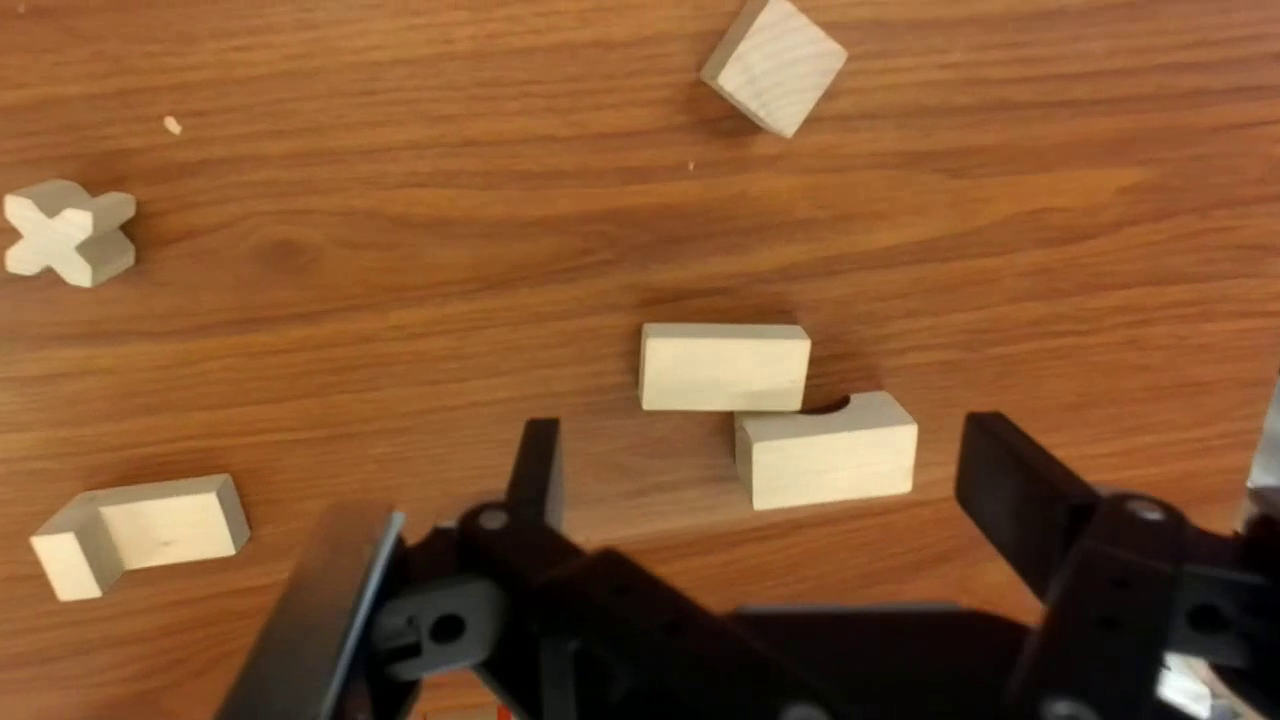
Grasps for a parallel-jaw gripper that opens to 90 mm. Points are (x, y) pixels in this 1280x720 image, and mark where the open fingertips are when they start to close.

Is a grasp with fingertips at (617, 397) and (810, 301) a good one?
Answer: Yes

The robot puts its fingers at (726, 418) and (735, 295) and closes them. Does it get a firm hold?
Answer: No

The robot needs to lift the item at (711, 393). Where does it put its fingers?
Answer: [[603, 368], [830, 352]]

